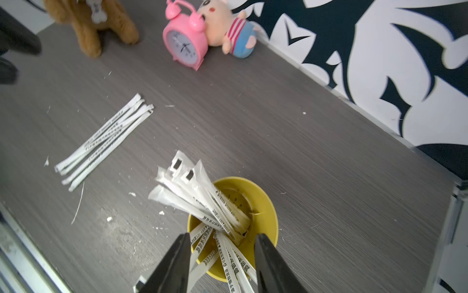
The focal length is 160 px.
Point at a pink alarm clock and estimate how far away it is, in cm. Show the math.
Pixel: (184, 36)
Endpoints: (163, 32), (206, 37)
Size in pixels = √((206 - 163)² + (37 - 32)²) = 43 px
Physical size ≈ 10.0 cm
Depth = focal length · physical size / size in pixels = 160 · 10.0 / 43 = 37.2 cm
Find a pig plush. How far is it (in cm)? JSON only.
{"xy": [229, 32], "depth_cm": 40.8}
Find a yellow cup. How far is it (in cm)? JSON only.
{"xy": [265, 220], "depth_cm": 23.9}
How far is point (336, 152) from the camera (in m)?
0.409
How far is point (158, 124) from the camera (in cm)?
40.4
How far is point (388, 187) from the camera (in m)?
0.391
